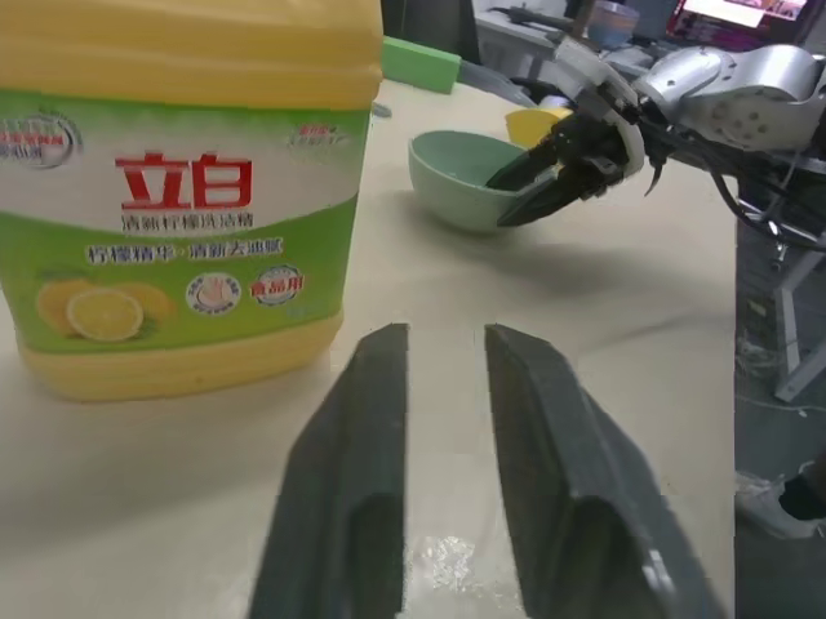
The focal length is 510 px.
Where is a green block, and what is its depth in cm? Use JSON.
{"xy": [422, 67], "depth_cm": 76.1}
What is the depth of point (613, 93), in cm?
35.2
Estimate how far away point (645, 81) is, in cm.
36.9
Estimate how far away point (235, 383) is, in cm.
25.1
